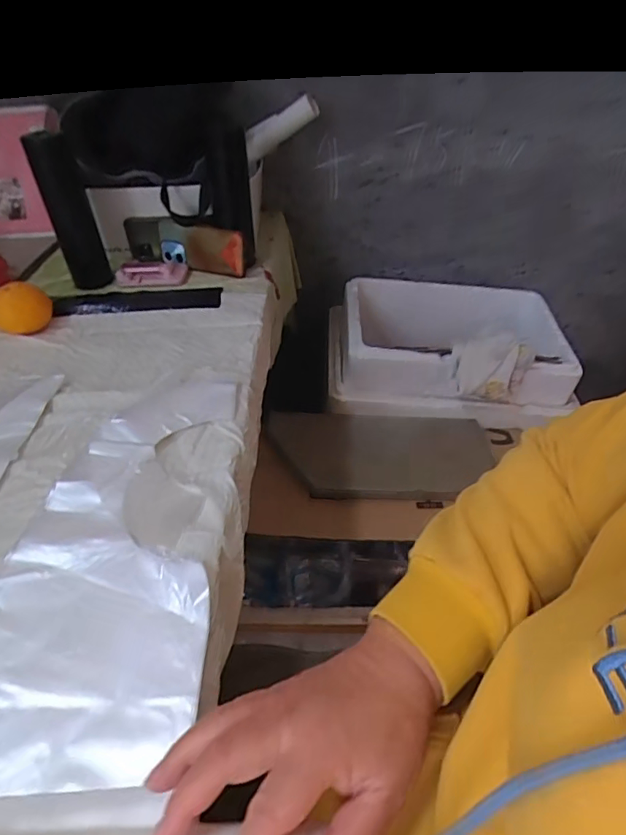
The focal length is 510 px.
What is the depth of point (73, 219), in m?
0.745
